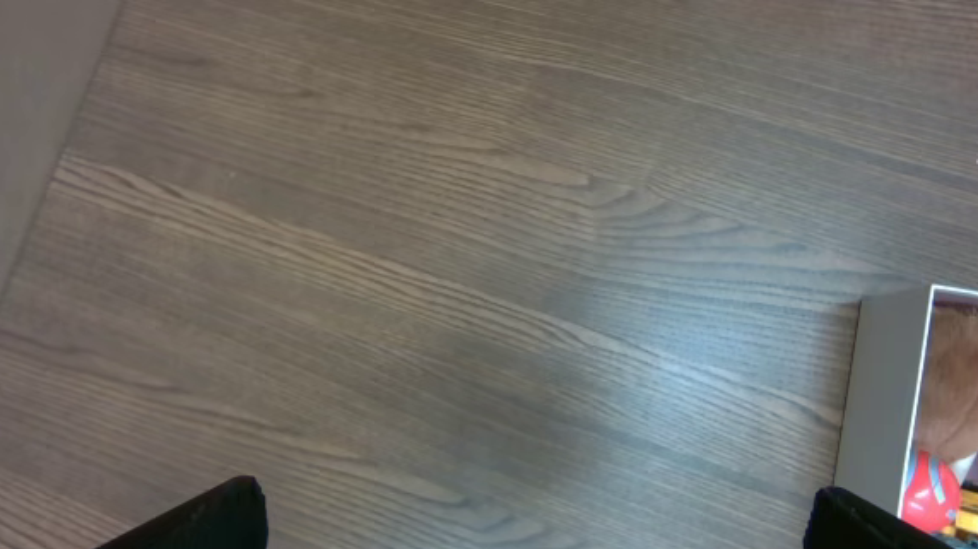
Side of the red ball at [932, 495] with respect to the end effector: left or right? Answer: right
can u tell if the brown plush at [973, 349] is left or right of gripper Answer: right
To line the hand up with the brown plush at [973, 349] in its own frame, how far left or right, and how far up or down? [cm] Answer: 28.2 to the right / 10.9 down
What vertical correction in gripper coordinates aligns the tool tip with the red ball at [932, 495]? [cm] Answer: 20.0 down
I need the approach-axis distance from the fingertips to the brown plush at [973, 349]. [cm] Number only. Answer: 24.0
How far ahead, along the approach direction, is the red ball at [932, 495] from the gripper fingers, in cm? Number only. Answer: 20.4
